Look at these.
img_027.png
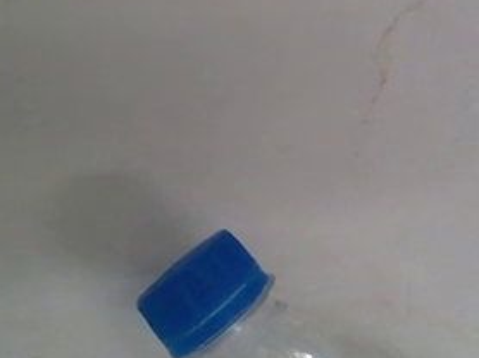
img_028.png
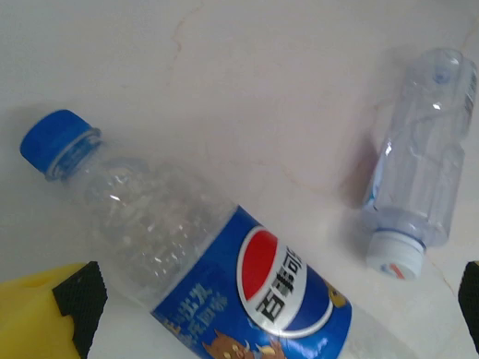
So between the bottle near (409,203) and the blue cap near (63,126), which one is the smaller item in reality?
the blue cap

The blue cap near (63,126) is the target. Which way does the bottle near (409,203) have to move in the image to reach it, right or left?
left

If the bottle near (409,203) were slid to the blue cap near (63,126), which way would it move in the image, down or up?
up

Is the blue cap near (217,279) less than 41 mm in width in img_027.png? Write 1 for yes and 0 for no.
1

